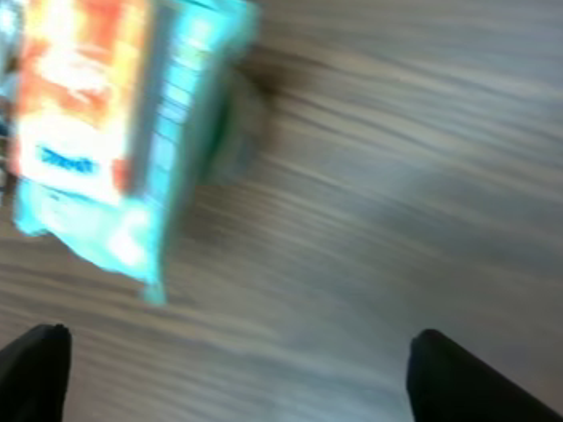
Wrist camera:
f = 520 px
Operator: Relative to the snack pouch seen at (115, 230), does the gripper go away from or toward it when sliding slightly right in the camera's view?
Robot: away from
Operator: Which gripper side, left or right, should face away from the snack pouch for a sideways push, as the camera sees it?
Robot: right
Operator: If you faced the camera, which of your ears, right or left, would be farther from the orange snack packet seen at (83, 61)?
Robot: left
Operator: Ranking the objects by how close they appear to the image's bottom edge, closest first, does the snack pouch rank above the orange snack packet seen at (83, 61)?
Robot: yes
